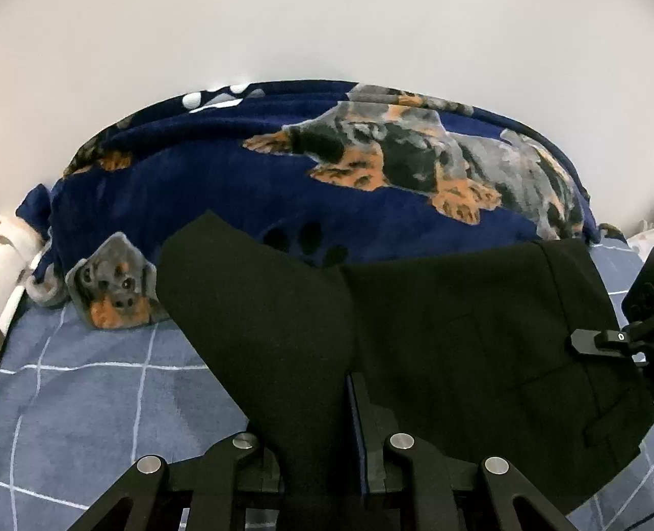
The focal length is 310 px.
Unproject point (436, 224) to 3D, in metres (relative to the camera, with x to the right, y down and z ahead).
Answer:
(0.096, -0.037, 0.264)

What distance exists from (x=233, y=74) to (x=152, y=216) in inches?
8.00

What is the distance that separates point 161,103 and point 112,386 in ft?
1.008

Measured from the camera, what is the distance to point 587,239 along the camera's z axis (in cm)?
37.0

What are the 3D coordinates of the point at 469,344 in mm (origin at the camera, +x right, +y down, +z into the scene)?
(77, 41, 153)

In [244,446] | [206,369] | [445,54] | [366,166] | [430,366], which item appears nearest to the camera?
[244,446]

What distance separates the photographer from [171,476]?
0.198 ft

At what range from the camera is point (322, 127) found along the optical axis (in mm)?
282

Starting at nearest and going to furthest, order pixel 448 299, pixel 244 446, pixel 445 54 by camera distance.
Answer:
1. pixel 244 446
2. pixel 448 299
3. pixel 445 54

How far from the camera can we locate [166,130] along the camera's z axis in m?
0.269

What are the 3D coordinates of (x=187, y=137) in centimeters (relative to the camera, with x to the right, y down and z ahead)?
(-13.5, -13.0, 27.1)

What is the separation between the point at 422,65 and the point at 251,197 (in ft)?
0.986

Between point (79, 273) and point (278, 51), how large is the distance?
321 mm

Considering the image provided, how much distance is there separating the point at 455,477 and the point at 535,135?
0.515m

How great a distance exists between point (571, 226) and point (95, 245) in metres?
0.565

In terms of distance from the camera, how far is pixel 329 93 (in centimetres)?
31.9

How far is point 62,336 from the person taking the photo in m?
0.225

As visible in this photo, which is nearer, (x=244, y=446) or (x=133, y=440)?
(x=244, y=446)

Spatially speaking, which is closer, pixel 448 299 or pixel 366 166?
pixel 448 299

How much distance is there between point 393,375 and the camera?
14.2 cm

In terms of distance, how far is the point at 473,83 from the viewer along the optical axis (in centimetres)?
36.0

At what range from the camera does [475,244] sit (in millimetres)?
275

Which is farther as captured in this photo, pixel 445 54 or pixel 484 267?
pixel 445 54
